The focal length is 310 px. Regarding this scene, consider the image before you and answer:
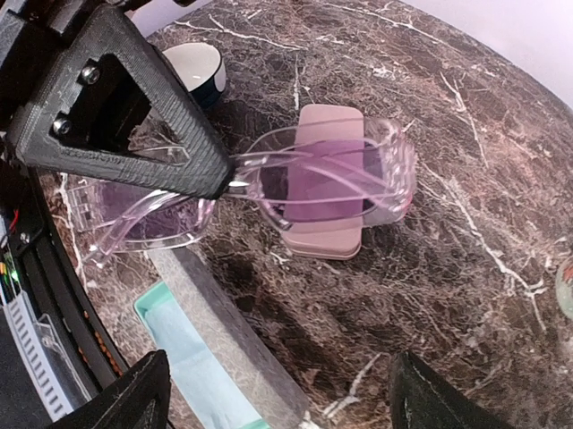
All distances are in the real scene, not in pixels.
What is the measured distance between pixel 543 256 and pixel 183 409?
1.300ft

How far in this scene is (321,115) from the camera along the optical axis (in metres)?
0.309

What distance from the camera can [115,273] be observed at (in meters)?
0.285

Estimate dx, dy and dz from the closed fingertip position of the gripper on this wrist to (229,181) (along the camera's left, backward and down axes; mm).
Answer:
(18, -15, -64)

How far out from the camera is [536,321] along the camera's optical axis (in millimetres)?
222

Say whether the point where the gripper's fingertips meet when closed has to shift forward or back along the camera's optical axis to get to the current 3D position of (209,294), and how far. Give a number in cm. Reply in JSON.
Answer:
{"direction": "forward", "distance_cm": 10.5}

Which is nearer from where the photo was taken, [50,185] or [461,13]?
[50,185]

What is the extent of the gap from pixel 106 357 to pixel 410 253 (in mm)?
315

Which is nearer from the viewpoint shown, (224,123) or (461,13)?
(224,123)

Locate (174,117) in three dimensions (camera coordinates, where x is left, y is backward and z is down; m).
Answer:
(0.036, -0.099, -0.034)

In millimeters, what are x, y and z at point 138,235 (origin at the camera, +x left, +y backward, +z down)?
(62, -127, 9)

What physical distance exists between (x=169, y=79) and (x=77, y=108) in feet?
0.120

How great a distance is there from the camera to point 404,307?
24.9 centimetres

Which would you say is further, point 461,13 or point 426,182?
point 461,13

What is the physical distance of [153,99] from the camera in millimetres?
95

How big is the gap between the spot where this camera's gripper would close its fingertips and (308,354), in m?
0.163

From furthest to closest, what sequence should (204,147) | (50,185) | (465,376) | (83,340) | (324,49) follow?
(324,49)
(50,185)
(83,340)
(465,376)
(204,147)

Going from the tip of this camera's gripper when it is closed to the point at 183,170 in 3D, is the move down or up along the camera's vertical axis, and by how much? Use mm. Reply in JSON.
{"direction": "up", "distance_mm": 68}

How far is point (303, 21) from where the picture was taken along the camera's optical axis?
0.449 meters

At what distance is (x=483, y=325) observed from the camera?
23.1 centimetres

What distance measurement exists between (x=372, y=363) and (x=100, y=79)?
0.873 feet

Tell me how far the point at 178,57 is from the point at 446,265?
1.249 feet

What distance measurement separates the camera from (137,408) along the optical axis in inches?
2.73

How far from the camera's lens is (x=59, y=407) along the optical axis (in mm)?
220

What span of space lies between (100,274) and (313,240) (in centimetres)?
22.5

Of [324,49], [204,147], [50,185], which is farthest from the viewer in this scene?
[324,49]

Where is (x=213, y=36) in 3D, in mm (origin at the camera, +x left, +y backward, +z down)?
(109, -451, -302)
